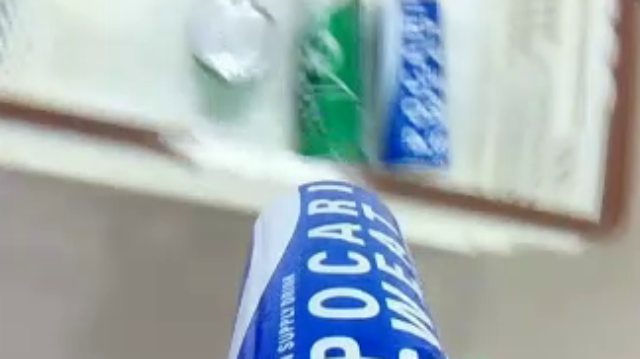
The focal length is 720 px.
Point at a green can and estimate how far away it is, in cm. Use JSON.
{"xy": [334, 46], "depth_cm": 52.1}
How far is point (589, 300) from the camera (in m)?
0.595
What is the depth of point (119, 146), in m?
0.327
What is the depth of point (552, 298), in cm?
58.5
